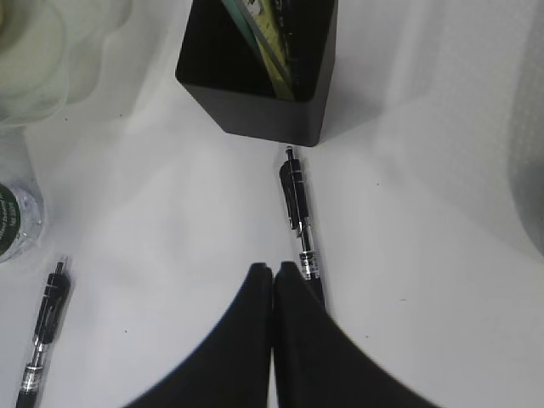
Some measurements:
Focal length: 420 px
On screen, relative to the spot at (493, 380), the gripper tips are higher.
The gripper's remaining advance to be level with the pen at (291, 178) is 175 mm.
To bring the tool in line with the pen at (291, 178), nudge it right.
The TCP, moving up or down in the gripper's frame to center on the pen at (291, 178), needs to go 44 mm down.
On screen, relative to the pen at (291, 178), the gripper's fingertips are lower.
